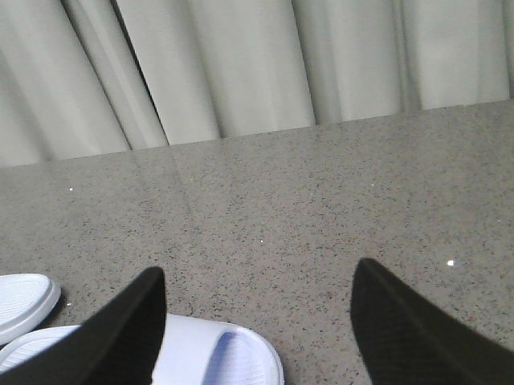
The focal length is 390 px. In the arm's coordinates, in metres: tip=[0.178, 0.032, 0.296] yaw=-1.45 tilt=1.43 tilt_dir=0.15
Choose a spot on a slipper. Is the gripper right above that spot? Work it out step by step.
Slipper: pixel (218, 353)
Spot straight below the gripper: below the image
Gap right in the image ≈ -0.063 m
Gap up in the image ≈ 0.104 m
Image right, in the arm's axes = (cos(yaw), sin(yaw)) = (cos(-1.45), sin(-1.45)) = (0.121, -0.993)
Image up, in the arm's axes = (-sin(yaw), cos(yaw)) = (0.993, 0.121)
Move = gap right × image right + gap up × image up = -0.063 × (0.121, -0.993) + 0.104 × (0.993, 0.121) = (0.096, 0.075) m
Target = tip + move = (0.178, 0.032) + (0.096, 0.075) = (0.274, 0.107) m
Distance to move = √(0.096² + 0.075²) = 0.122 m
Lined up (within 0.02 m)? 0.122 ≥ 0.02, so no
